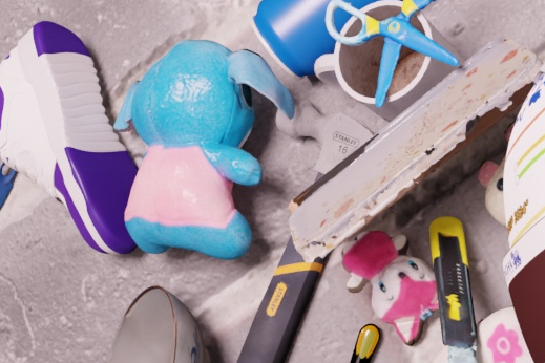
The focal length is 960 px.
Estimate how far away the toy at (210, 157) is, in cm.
85.4
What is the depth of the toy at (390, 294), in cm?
78.2
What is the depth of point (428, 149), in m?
0.689
